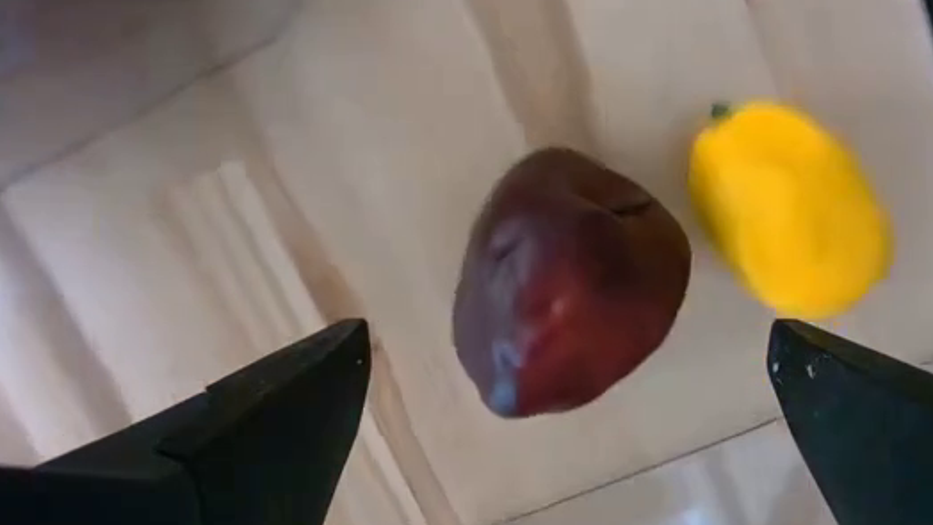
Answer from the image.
<question>How far off is the yellow lemon at pixel [795, 218] from the hand's fingertips? Round it.</question>
<answer>About 0.08 m</answer>
<question>How far are you from the fruit at pixel [577, 255]? Measure from the fingertips. Round it.</question>
<answer>About 0.04 m</answer>
